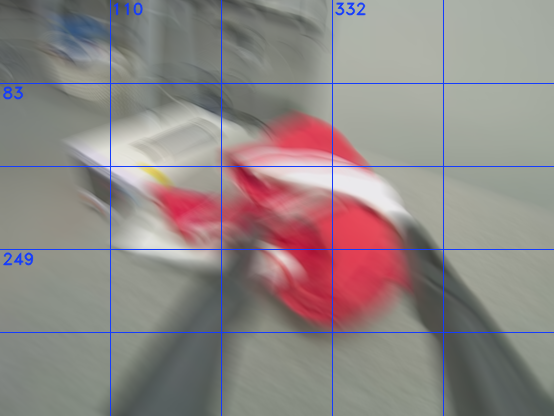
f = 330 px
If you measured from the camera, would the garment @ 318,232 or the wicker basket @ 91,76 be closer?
the garment
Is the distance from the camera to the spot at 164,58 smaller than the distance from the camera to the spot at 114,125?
nope
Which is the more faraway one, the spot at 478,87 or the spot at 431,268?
the spot at 478,87
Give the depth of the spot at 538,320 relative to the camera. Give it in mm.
228 mm
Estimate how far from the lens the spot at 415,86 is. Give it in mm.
568 mm
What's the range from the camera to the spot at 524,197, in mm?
576 mm
